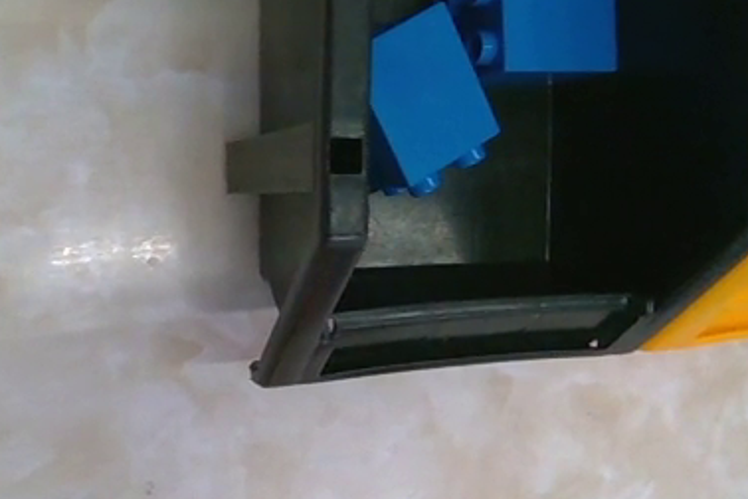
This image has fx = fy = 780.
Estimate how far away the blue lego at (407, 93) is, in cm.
19.9
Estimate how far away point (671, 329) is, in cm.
22.7
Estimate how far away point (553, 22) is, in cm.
21.4
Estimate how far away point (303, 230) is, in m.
0.161
